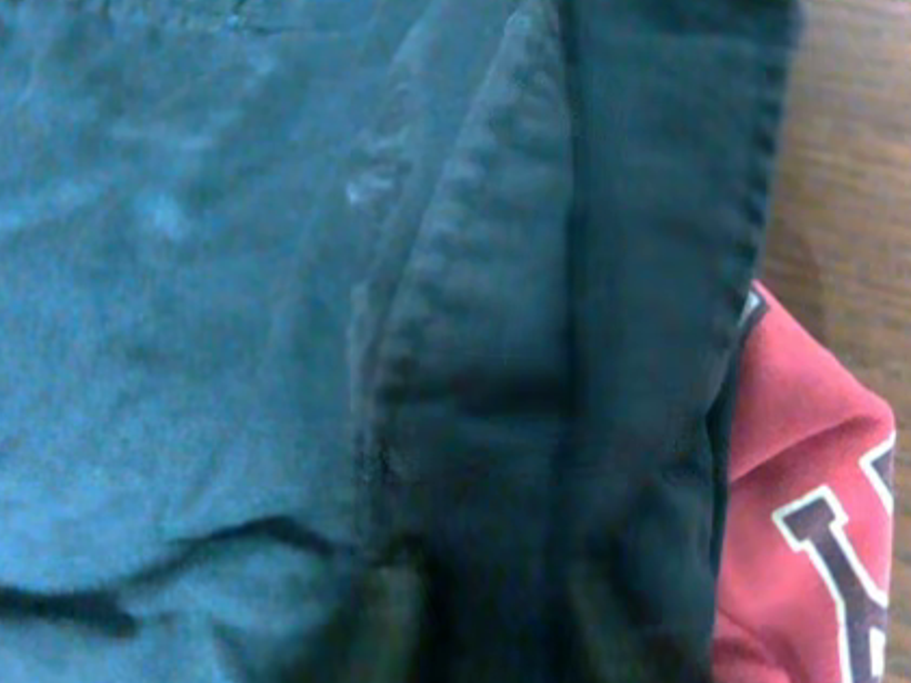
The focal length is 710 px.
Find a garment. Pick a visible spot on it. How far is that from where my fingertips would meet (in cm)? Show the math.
Where the fingertips would meet: at (487, 571), depth ≈ 9.5 cm
Garment: at (808, 539), depth ≈ 12.7 cm
Forward = object depth - fingertip depth = 12.7 - 9.5 = 3.2 cm
Right of the fingertips ≈ 5.8 cm
Down from the fingertips ≈ 0.6 cm
Distance = √(forward² + right² + down²) = √(3.2² + 5.8² + 0.6²) = 6.7 cm
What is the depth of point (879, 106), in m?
0.17
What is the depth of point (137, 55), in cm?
18.7
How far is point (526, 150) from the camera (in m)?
0.14
